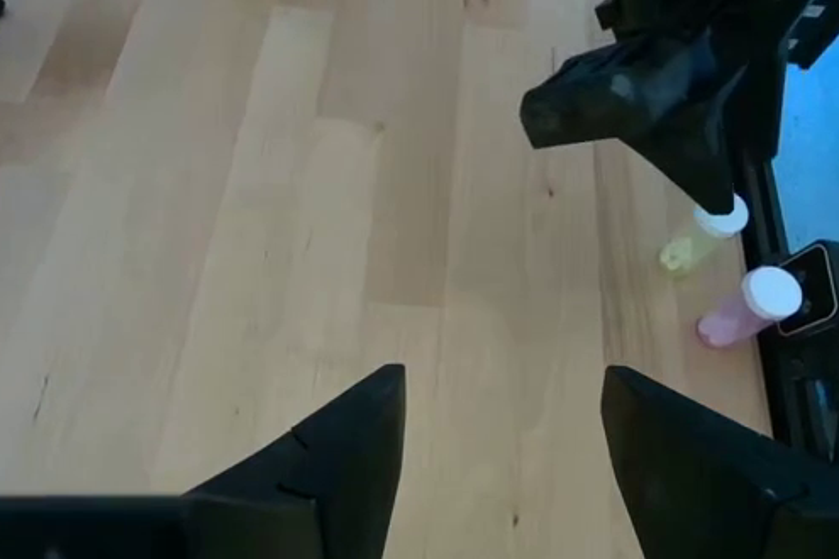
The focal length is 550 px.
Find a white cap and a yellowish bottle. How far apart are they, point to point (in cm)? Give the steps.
White cap: at (772, 288), depth: about 27.1 cm
Yellowish bottle: at (707, 229), depth: about 28.5 cm
Difference across the image: about 4.1 cm
Depth difference = 28.5 - 27.1 = 1.4 cm
Straight-line distance = sqrt(difference across the image^2 + depth difference^2) = sqrt(4.1^2 + 1.4^2) = 4.3 cm
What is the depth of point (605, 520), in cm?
28.1
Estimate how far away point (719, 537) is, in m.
0.066
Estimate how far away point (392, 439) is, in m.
0.092
